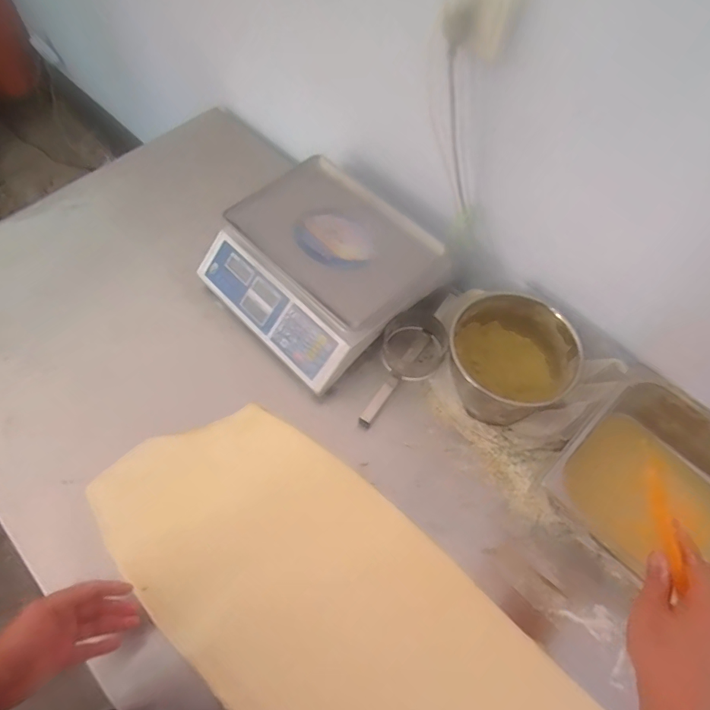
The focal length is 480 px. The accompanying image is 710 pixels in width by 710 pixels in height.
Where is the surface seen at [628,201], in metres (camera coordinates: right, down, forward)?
(0.376, -0.212, 0.661)

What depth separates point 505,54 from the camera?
59.2 centimetres

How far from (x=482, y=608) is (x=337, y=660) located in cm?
20.7

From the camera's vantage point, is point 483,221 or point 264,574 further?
point 483,221

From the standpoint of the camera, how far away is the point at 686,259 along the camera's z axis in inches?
25.76

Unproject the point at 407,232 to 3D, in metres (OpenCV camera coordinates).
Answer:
(0.089, -0.211, 0.826)

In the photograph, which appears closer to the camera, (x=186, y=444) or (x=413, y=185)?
(x=186, y=444)

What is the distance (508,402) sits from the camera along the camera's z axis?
0.708 metres

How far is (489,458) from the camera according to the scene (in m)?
0.748

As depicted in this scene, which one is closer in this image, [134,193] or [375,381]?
[375,381]

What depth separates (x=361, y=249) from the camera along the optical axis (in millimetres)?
816

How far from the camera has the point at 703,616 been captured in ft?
1.385

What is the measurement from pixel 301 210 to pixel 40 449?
565 millimetres

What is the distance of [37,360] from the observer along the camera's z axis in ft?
2.840

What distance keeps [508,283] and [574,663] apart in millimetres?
590

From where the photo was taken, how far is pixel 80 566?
2.205 feet

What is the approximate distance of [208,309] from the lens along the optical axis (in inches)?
35.76

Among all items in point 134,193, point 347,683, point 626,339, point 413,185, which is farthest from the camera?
point 413,185

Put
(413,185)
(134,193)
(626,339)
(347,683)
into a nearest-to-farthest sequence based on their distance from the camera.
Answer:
(347,683) → (626,339) → (134,193) → (413,185)

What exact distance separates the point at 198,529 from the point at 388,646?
1.026 feet

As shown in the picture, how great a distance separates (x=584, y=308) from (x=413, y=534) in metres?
0.439

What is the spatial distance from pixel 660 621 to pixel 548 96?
606 mm

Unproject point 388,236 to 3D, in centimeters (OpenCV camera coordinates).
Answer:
(5.6, -20.1, 81.9)
